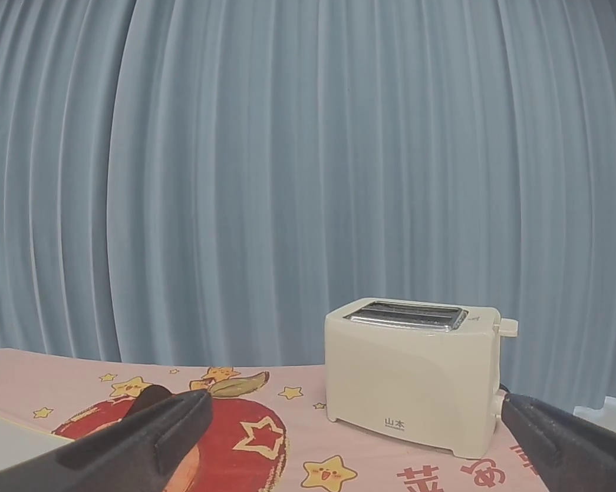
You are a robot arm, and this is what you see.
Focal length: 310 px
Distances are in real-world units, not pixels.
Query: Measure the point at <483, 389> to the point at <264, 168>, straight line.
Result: 953 millimetres.
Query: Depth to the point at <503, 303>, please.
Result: 1052 millimetres.
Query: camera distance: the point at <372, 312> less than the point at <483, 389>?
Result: No.
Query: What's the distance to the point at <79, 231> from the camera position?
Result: 1113 millimetres.
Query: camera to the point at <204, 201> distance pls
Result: 1087 millimetres.
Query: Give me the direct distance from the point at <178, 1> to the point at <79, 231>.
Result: 1004 millimetres.
